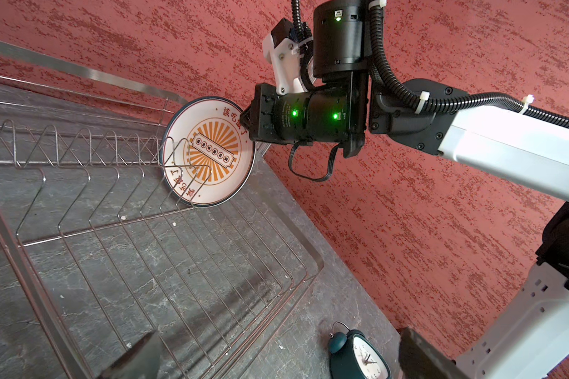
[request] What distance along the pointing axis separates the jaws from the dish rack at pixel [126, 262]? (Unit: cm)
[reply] 18.3 centimetres
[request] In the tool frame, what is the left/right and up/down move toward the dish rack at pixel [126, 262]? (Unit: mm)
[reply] left: 190 millimetres, down: 107 millimetres
